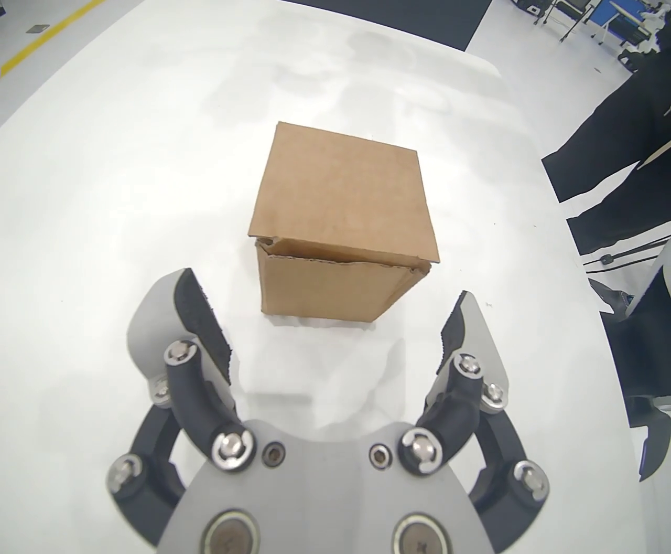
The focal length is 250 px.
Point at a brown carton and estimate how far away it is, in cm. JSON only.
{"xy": [341, 227], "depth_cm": 10.6}
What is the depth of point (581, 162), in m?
0.672
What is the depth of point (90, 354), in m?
0.142
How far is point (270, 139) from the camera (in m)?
0.240
